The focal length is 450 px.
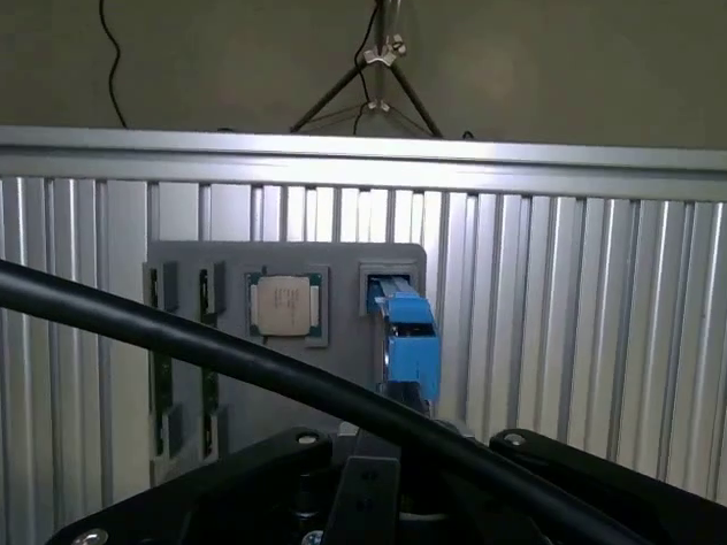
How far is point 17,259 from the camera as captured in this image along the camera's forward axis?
343mm

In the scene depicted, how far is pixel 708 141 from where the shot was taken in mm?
1178

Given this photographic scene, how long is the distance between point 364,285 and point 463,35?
1.08 m

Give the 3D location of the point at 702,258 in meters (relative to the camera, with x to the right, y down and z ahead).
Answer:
(0.257, -0.011, 0.339)

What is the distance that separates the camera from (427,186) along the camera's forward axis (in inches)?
13.23

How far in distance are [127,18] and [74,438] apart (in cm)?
118.9

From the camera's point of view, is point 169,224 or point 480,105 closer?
point 169,224

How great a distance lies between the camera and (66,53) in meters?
1.17

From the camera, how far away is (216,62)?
3.817 ft

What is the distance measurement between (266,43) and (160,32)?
27.5cm

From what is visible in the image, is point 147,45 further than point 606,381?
Yes

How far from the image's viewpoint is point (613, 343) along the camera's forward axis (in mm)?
342

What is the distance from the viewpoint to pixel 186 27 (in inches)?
45.74

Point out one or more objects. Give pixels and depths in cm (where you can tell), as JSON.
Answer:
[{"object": "holder", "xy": [341, 255], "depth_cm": 33.2}, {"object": "black cable", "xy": [226, 353]}]

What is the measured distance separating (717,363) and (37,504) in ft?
1.79

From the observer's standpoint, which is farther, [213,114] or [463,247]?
[213,114]

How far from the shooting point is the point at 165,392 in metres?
0.33

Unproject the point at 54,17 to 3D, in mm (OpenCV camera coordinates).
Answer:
(-796, -657, 1163)
